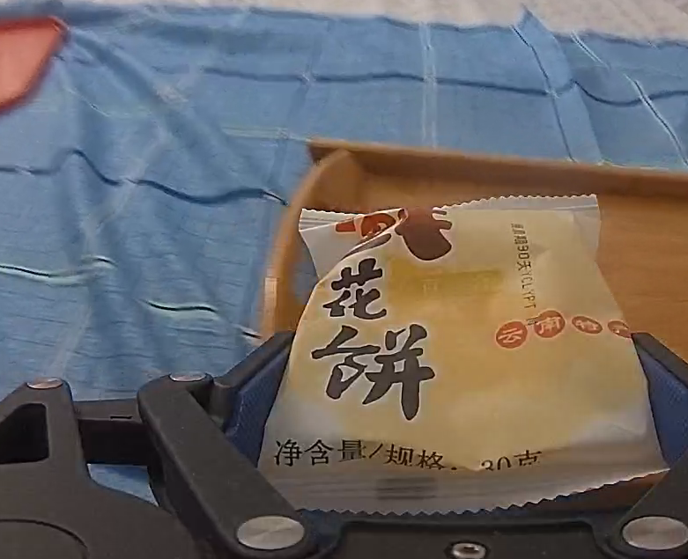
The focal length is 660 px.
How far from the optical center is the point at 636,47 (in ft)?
2.309

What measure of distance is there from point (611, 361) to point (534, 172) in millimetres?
313

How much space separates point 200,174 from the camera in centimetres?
43.0

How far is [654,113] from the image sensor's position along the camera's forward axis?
0.526 metres

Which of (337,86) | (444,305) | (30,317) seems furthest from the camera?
(337,86)

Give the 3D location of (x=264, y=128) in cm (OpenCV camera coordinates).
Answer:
(-6.3, -11.4, 49.4)

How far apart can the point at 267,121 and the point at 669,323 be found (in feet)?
1.083

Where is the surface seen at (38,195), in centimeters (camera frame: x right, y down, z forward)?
(-20.9, -4.9, 41.0)

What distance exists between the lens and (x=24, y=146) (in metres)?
0.465

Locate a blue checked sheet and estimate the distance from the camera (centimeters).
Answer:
(32,246), 36.9 centimeters

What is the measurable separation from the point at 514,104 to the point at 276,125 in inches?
7.91

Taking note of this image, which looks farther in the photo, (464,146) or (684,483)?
(464,146)

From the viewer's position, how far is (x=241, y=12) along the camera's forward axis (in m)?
0.710

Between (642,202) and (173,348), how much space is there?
0.312 meters

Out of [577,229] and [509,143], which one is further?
[509,143]

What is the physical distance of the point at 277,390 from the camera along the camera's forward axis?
5.27 inches

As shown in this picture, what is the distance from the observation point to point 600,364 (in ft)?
0.418

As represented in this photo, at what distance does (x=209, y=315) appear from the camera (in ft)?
1.064
